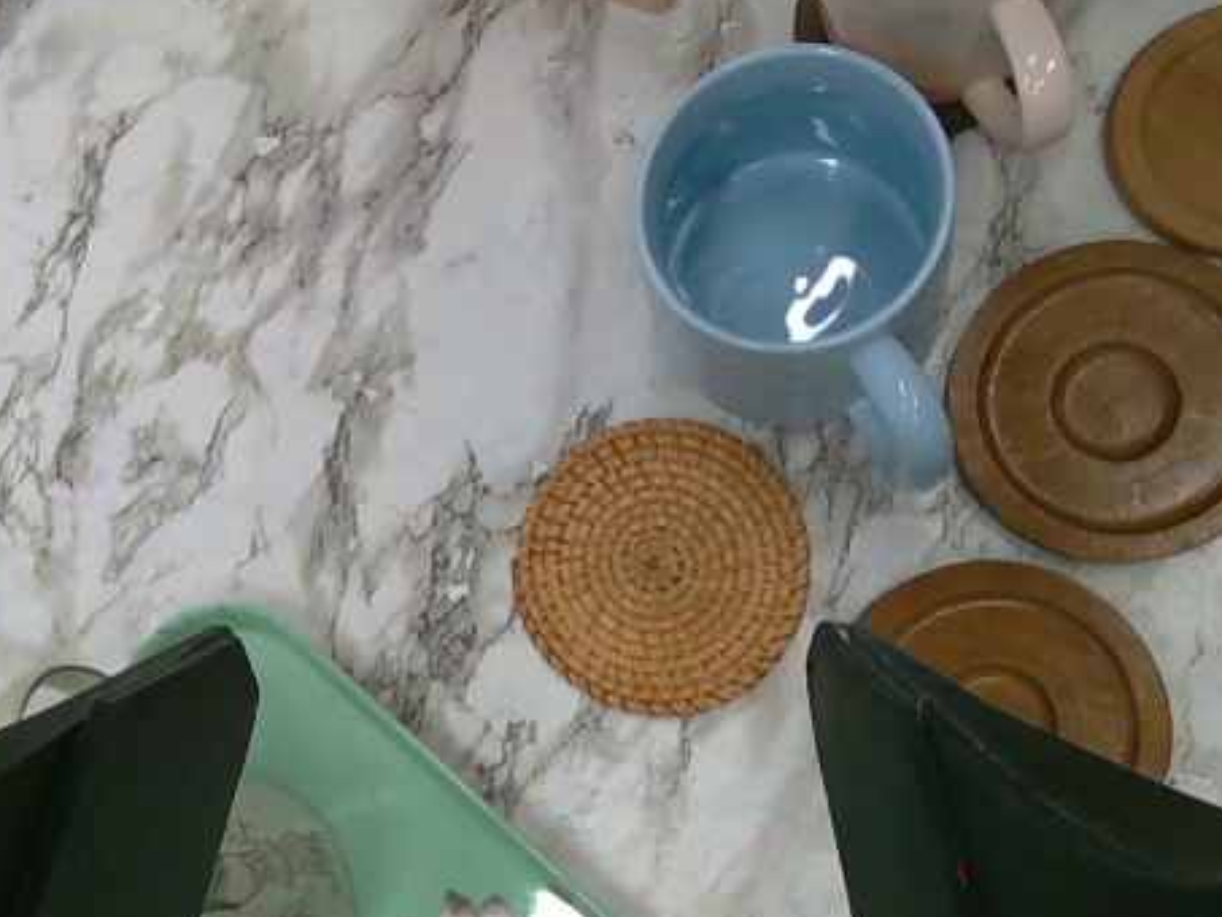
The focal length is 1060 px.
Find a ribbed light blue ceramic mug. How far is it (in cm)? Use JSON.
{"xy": [794, 200], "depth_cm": 37.1}
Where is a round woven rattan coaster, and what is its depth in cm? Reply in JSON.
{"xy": [662, 559], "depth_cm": 38.3}
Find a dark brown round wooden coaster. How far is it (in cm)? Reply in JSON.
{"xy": [1015, 632], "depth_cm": 35.2}
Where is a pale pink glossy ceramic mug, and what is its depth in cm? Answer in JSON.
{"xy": [956, 31], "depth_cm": 31.6}
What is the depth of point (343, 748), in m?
0.403
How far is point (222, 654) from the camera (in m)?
0.136
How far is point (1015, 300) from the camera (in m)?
0.361
